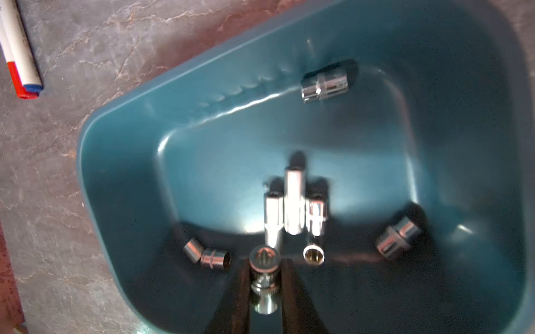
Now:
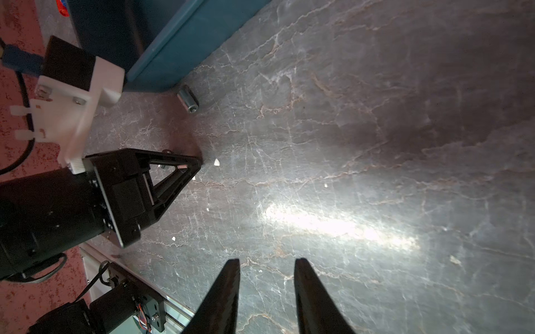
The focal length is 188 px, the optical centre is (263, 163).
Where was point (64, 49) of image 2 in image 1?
moved
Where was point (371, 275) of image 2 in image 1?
out of view
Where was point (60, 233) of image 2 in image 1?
moved
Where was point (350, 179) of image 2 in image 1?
out of view
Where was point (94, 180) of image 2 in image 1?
out of view
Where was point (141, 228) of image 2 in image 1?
moved
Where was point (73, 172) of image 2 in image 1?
out of view
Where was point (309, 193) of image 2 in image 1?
out of view
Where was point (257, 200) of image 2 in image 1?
out of view
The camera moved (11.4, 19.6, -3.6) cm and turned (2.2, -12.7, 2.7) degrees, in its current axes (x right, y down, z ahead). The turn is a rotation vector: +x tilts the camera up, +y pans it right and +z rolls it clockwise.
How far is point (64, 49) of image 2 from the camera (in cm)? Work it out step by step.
In image 1: it moved, so can't triangulate
Estimated depth: about 13.7 cm
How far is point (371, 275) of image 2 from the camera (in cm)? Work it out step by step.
In image 1: out of view, so can't triangulate
Estimated depth: about 15.9 cm
